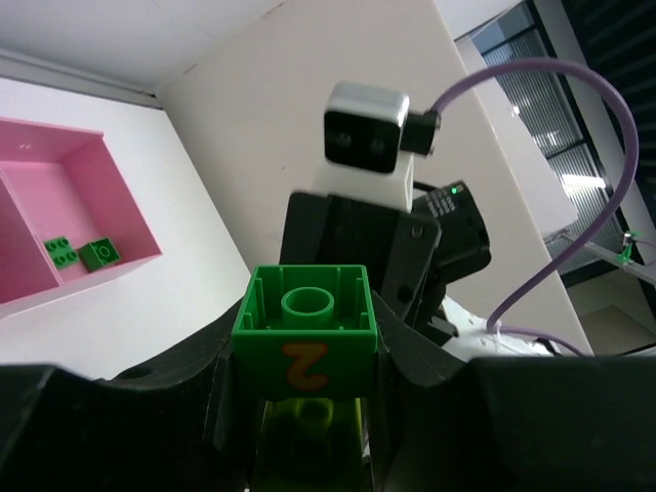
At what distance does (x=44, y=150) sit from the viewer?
1.469ft

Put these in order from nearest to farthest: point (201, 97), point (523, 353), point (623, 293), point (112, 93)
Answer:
point (523, 353)
point (112, 93)
point (201, 97)
point (623, 293)

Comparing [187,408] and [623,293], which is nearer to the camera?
[187,408]

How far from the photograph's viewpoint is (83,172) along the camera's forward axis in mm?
495

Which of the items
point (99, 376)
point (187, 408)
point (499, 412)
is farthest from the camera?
point (99, 376)

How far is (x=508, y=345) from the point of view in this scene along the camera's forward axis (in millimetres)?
384

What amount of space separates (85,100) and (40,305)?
1.147 ft

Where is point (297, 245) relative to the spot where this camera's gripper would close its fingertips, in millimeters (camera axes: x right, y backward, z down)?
(-11, -61, -19)

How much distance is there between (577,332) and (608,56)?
3420mm

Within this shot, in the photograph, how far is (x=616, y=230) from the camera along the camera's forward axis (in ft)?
10.986

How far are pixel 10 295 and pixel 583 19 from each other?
13.654 feet

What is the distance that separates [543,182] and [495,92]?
18.89 inches

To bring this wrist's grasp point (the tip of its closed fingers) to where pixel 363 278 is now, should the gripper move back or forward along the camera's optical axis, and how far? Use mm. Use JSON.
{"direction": "back", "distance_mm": 34}

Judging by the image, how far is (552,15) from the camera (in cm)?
329.6

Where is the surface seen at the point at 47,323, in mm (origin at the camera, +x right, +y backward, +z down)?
(-285, -399, 77)

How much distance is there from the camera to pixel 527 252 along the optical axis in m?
0.764

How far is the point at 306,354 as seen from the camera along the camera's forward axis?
0.090 meters

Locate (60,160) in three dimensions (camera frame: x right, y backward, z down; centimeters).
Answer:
(-33.4, -49.1, -10.6)

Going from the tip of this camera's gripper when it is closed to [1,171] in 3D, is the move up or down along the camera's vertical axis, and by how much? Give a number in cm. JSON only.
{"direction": "up", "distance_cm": 8.4}

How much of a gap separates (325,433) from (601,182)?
3.954 m

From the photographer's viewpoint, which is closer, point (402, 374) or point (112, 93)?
point (402, 374)

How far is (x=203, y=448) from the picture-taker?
0.070 meters

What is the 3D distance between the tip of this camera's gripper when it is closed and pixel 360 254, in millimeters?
79

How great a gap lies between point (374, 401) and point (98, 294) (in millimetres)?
472

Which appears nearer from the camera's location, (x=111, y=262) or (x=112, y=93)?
(x=111, y=262)

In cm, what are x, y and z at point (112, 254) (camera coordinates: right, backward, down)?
(-26.8, -48.7, 1.0)

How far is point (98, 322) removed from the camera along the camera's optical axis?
453 millimetres
